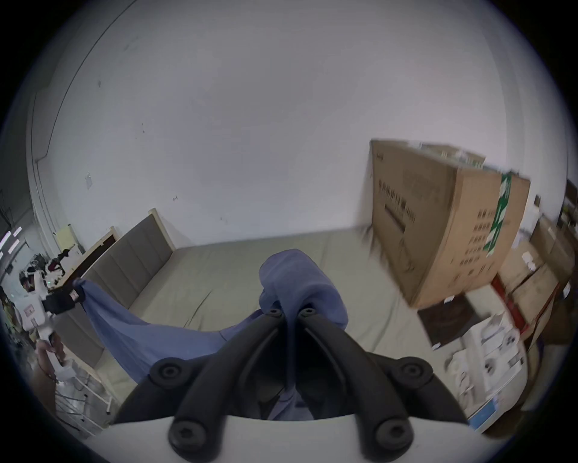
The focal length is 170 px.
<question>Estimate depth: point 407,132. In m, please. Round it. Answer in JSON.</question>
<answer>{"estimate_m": 0.69}</answer>
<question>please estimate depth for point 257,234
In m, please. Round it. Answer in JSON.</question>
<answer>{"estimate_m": 1.11}</answer>
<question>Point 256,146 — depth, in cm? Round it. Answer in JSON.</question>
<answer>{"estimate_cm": 83}</answer>
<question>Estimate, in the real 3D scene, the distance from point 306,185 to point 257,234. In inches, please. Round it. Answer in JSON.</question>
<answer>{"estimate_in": 18}</answer>
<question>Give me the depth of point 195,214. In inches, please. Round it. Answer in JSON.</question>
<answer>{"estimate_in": 42}</answer>
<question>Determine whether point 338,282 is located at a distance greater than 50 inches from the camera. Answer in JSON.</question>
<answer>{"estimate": false}</answer>
